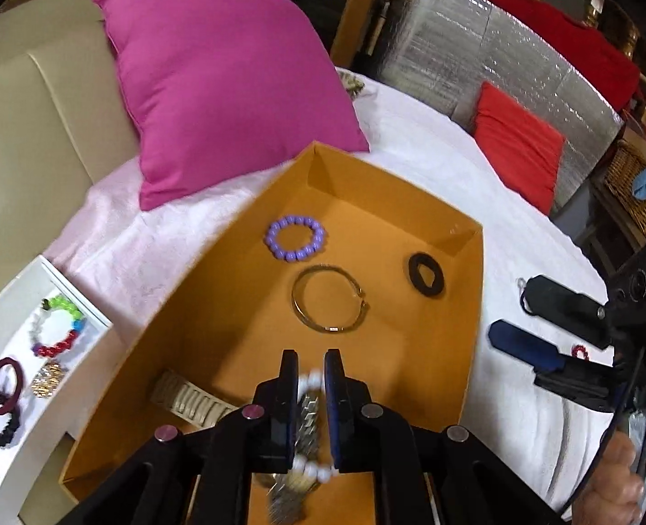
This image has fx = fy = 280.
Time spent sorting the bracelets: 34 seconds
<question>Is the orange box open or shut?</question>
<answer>open</answer>
<question>Camera-to-red cushion at pixel (x=518, y=141) range (cm)?</question>
<answer>It's roughly 72.5 cm from the lens.</answer>
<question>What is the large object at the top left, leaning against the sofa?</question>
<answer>It is a magenta pillow.</answer>
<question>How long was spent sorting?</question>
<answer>34 seconds</answer>
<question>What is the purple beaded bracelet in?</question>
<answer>box</answer>
